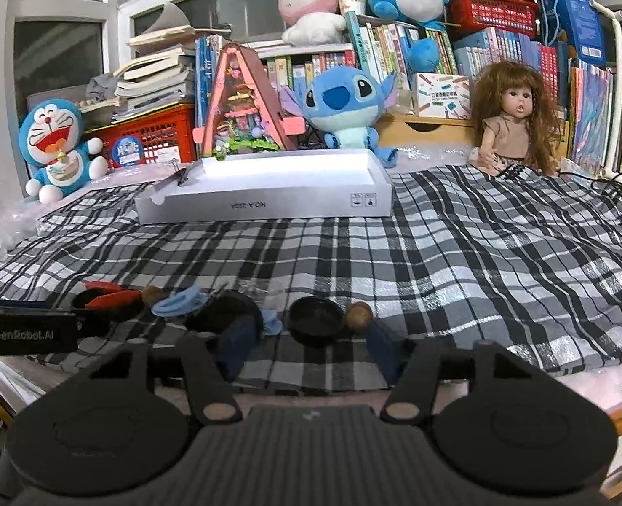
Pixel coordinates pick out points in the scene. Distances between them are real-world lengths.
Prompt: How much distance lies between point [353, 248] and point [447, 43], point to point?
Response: 23.7 in

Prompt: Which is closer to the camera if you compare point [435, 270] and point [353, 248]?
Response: Point [435, 270]

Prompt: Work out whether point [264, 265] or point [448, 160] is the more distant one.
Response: Point [448, 160]

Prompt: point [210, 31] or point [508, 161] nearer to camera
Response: Point [508, 161]

